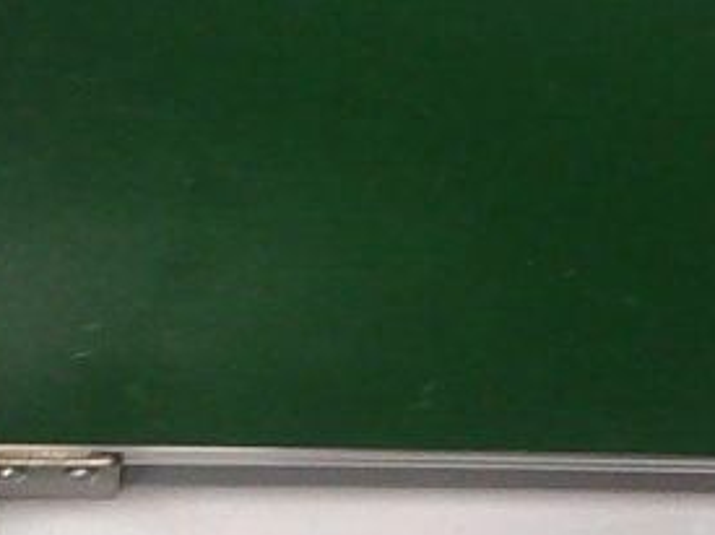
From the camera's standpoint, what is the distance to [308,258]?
1.022ft

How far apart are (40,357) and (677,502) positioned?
188 millimetres

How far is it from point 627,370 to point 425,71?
93mm

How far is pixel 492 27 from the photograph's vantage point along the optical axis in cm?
34.2

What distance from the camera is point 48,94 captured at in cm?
31.1

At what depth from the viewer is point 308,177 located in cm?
31.8

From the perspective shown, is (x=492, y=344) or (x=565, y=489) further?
(x=565, y=489)

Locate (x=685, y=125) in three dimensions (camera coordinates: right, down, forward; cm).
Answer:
(9.0, -3.9, 34.5)

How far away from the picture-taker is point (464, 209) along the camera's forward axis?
1.068 feet

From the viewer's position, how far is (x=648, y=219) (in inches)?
13.20

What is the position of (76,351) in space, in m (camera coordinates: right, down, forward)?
(-0.063, 0.018, 0.296)

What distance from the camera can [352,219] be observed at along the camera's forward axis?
12.48 inches

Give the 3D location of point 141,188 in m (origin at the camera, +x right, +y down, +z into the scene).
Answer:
(-0.052, -0.019, 0.309)

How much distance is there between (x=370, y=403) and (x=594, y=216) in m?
0.079

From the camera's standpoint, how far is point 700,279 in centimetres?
33.2

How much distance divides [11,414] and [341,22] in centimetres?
12.6

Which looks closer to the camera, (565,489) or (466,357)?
(466,357)

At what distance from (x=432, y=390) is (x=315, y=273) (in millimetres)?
39

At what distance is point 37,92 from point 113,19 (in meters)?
0.027

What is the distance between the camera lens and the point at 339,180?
12.58 inches

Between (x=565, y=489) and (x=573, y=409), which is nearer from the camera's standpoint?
(x=573, y=409)
